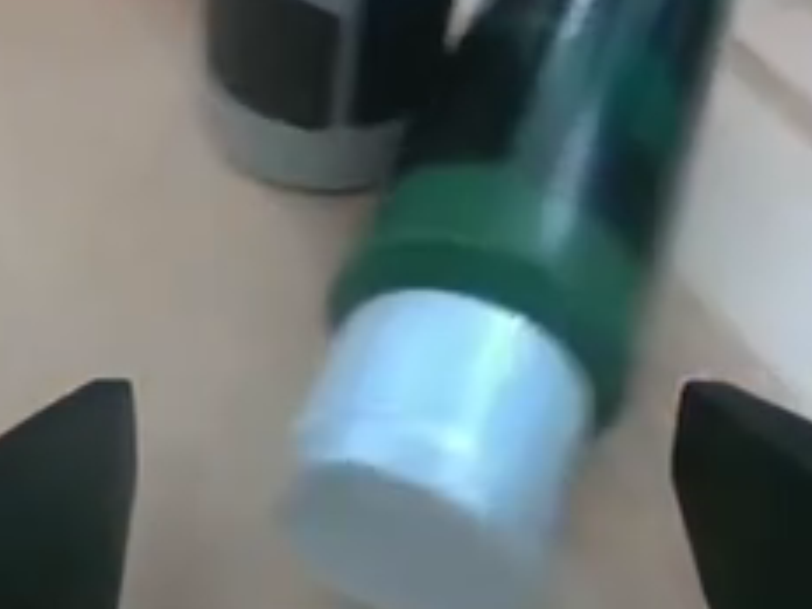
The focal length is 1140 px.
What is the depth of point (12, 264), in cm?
14.5
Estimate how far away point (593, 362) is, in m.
0.110
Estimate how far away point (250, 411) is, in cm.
13.2
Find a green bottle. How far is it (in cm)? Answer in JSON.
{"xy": [495, 281], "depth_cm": 10.8}
